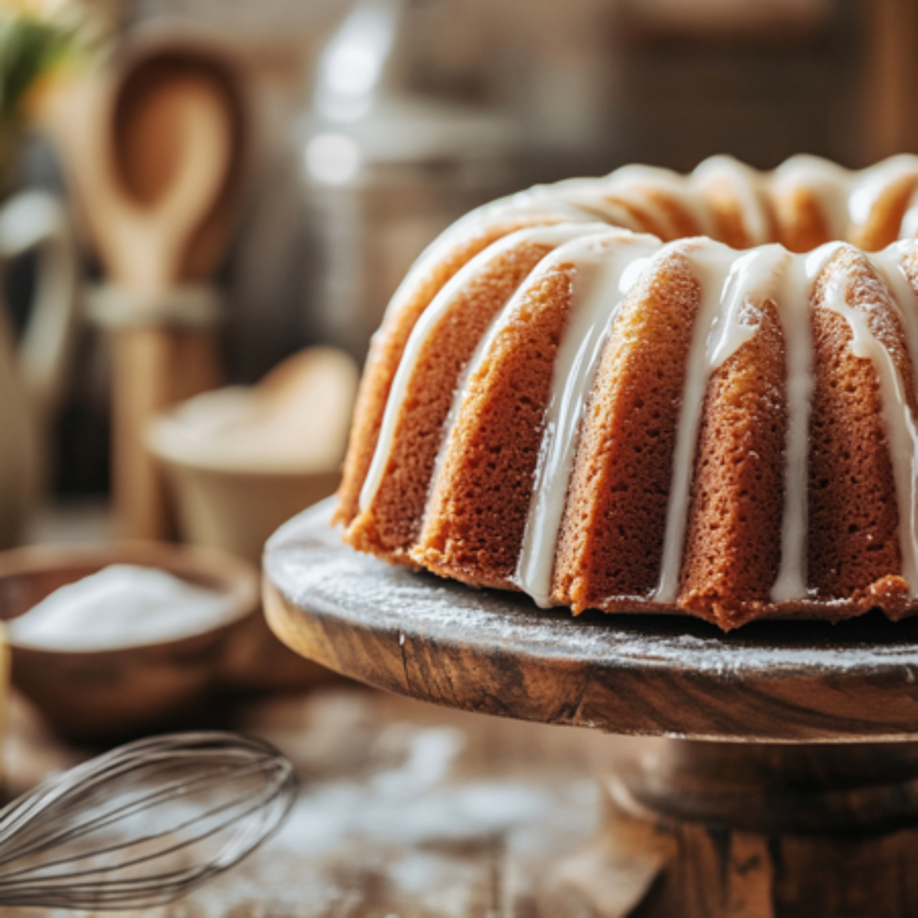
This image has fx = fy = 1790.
5 cm of clearance, enough for the wooden spoon at (151, 233)? Yes or no? No
Hey, which is nearer the camera, the wooden spoon at (151, 233) or the white granulated sugar in bowl at (121, 610)? The white granulated sugar in bowl
What length does the wooden spoon at (151, 233) have (cm)? 26.6 cm
What would the white granulated sugar in bowl at (121, 610) measure tip to tip (cm)? 9.3 cm
